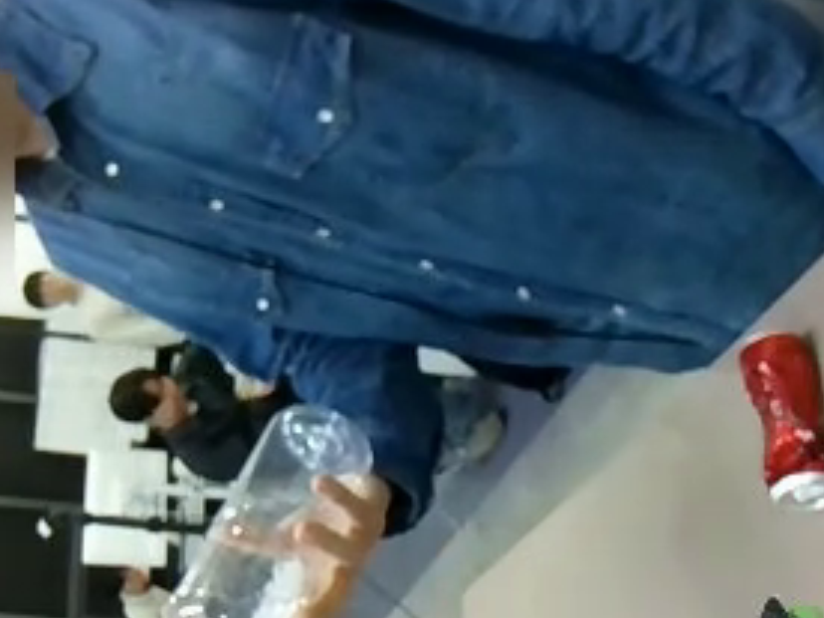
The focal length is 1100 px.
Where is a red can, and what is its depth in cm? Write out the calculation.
Pixel: (783, 419)
Edge pixels: (772, 332), (809, 507)
Size in the image = √((809 − 772)² + (507 − 332)²) = 179 px
Physical size ≈ 13.3 cm
Distance from the camera = focal length × physical size / size in the image = 1100 × 13.3 / 179 = 81.7 cm
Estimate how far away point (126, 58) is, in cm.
78.5
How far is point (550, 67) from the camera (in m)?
0.819
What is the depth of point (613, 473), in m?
1.088
